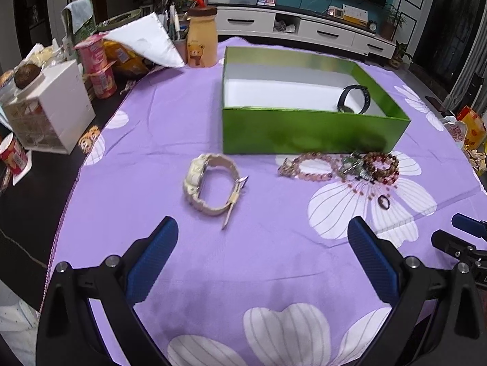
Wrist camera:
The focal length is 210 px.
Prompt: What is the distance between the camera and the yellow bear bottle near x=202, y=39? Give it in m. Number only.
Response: 0.377

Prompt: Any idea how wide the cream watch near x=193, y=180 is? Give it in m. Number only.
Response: 0.056

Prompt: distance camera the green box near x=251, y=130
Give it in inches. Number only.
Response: 9.3

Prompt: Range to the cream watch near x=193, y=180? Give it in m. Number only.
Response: 0.191

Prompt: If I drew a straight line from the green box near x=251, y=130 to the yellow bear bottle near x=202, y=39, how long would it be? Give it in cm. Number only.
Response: 28.2

